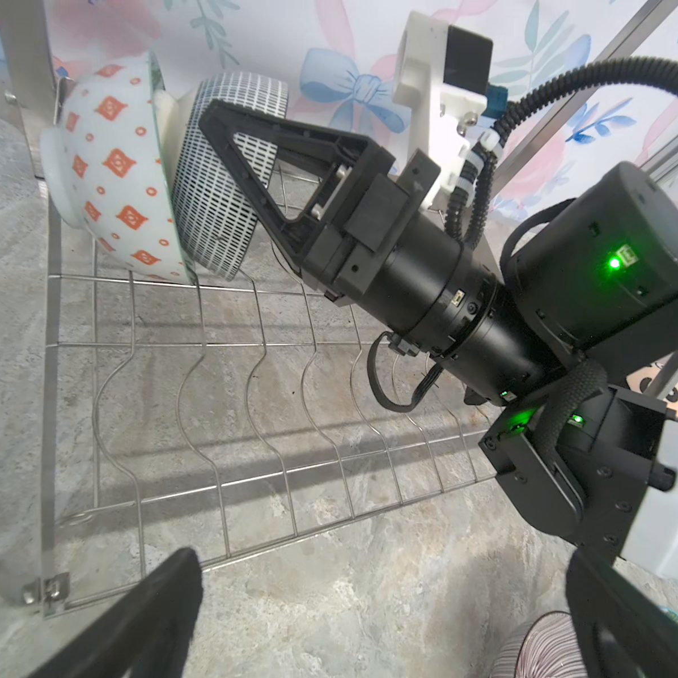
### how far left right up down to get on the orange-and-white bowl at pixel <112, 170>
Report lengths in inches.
Left by 4.9in, then up by 3.1in.

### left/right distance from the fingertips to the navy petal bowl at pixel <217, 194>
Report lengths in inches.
Left by 3.5in.

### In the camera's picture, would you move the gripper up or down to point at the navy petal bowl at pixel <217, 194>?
Up.

